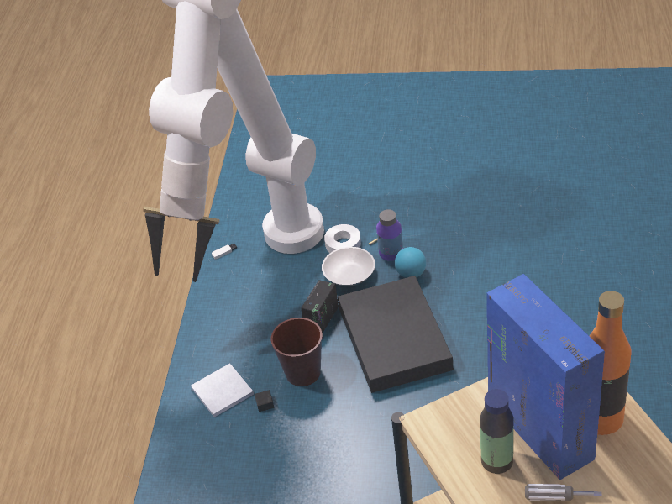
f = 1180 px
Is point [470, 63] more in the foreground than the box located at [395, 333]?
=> No
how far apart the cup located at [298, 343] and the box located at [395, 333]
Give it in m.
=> 0.16 m
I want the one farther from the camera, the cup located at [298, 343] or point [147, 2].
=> Point [147, 2]
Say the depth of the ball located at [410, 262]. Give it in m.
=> 2.10 m
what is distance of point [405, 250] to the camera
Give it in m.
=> 2.11 m
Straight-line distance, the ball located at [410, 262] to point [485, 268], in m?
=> 0.14 m
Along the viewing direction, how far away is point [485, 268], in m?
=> 2.14 m
